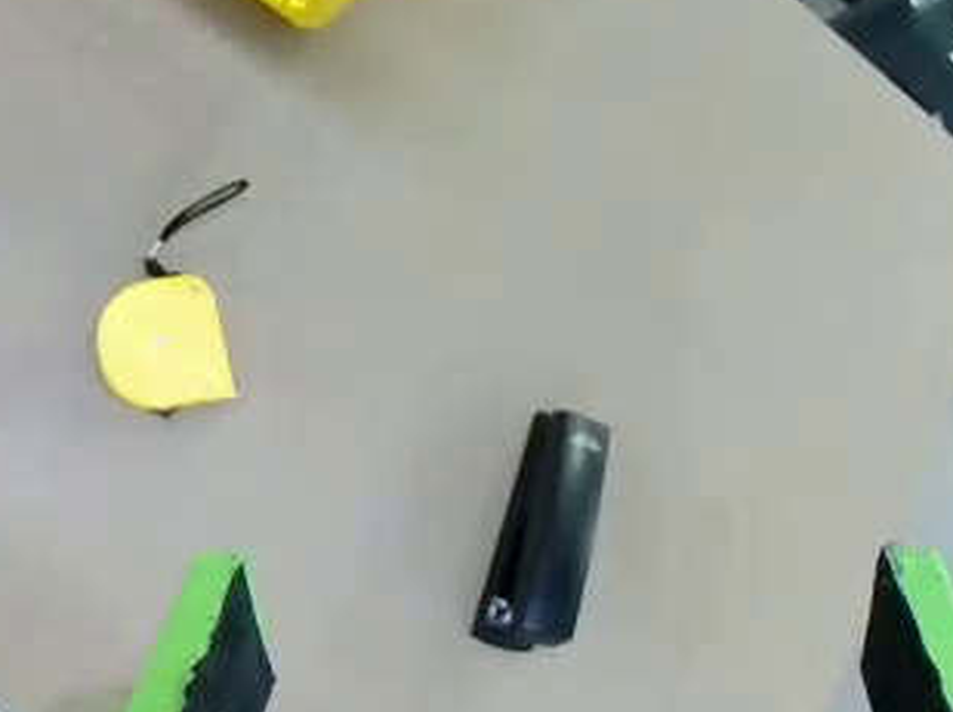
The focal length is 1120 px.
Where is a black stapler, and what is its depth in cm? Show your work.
Pixel: (535, 584)
Endpoints: (517, 647), (584, 416)
Size in the image = sqrt((584 - 517)**2 + (647 - 416)**2) = 241 px
Physical size ~ 11.6 cm
Distance = focal length * physical size / size in the image = 1120 * 11.6 / 241 = 53.9 cm
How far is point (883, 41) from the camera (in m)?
1.52
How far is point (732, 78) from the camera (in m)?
0.68
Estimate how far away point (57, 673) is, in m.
0.44
